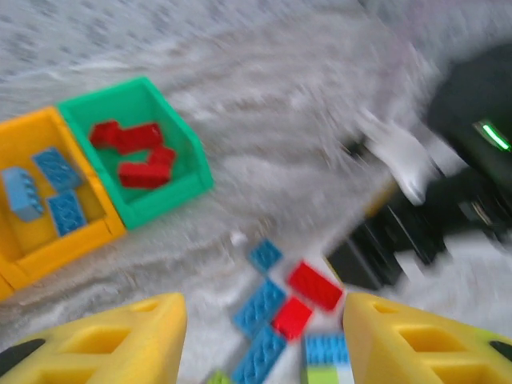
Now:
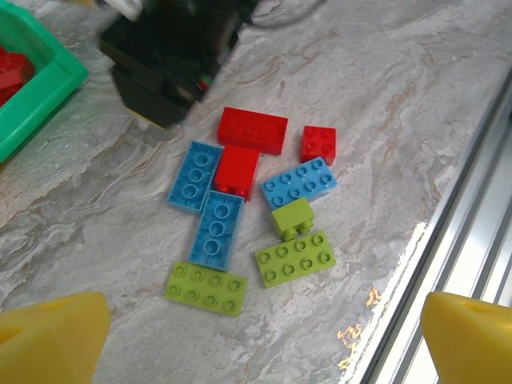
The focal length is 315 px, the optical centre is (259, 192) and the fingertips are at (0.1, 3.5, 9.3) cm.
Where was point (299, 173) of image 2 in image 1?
[338, 340]
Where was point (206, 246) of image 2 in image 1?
[246, 369]
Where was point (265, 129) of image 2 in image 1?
[324, 292]
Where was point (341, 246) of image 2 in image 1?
out of view
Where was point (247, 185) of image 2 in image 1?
[296, 332]
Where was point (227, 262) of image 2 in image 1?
out of view
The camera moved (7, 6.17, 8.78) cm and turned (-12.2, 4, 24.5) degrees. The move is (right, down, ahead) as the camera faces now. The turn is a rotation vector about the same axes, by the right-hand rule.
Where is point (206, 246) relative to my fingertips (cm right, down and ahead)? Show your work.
Same point in image 1: (246, 369)
Lens distortion: small
Corrected for the turn = (246, 369) rotated by (12.2, -4, -24.5) degrees = (281, 286)
Disparity in x = 281 - 206 = 75 px
Pixels from centre = 281 - 259 = 22 px
Depth = (focal length * move right - pixels from centre * move ahead) / disparity = (315 * 7 - 22 * 8.78) / 75 = (2205 - 193.16) / 75 = 2011.84 / 75 = 26.8 cm
Right of the camera = (x - centre x) * depth / focal length = (206 - 259) * 26.8 / 315 = -4.5 cm
Down from the camera = (y - centre y) * depth / focal length = (246 - 192) * 26.8 / 315 = 4.6 cm
From the fingertips = (right, down, depth) - fingertips = (-4.5, 4.6, 26.8) - (0.1, 3.5, 9.3) = (-4.6, 1.1, 17.5) cm
If I closed now, would that point be between the fingertips? no
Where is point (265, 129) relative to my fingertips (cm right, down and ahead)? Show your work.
Same point in image 1: (324, 292)
Lens distortion: small
Corrected for the turn = (324, 292) rotated by (12.2, -4, -24.5) degrees = (320, 194)
Disparity in y = 194 - 129 = 65 px
Pixels from centre = 194 - 192 = 2 px
Depth = (focal length * move down - pixels from centre * move ahead) / disparity = (315 * 6.17 - 2 * 8.78) / 65 = (1943.55 - 17.56) / 65 = 1925.99 / 65 = 29.6 cm
Right of the camera = (x - centre x) * depth / focal length = (265 - 259) * 29.6 / 315 = 0.6 cm
Down from the camera = (y - centre y) * depth / focal length = (129 - 192) * 29.6 / 315 = -5.9 cm
From the fingertips = (right, down, depth) - fingertips = (0.6, -5.9, 29.6) - (0.1, 3.5, 9.3) = (0.5, -9.4, 20.3) cm
If I closed now, would that point be between the fingertips? no
